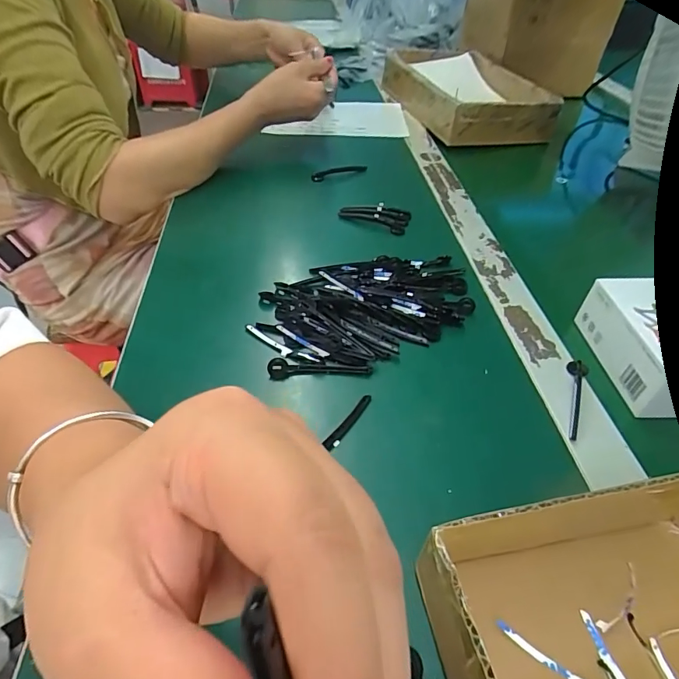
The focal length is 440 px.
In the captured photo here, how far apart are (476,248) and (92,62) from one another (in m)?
0.54

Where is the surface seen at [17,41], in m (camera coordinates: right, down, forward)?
(-0.290, -0.268, 0.398)

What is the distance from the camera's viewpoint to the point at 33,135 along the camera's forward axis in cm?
42.5

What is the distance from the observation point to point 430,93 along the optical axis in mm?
635

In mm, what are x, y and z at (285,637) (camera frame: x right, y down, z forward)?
(-8, 44, 65)

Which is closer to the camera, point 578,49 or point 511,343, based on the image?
point 511,343

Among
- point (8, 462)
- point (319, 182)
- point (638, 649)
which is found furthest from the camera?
point (319, 182)

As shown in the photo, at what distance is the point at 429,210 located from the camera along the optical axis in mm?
483

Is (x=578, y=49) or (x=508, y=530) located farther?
(x=578, y=49)

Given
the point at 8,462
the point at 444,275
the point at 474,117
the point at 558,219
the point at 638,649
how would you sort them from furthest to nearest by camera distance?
the point at 558,219, the point at 474,117, the point at 444,275, the point at 8,462, the point at 638,649

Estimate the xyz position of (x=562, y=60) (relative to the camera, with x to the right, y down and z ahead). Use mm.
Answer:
(388, -485, 768)

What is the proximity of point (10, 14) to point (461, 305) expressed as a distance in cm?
46.7

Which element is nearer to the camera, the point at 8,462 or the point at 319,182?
the point at 8,462

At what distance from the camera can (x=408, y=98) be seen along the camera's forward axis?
69.7 cm

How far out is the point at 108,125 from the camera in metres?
0.45

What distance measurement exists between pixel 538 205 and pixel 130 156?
0.61 metres

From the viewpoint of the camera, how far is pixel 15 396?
22.7 cm

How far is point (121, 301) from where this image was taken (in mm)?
672

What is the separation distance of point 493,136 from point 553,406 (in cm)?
47.0

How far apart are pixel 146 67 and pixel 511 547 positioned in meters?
2.75

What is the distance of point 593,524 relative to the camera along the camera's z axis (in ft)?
0.79

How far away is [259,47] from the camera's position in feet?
2.24

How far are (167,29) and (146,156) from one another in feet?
1.35
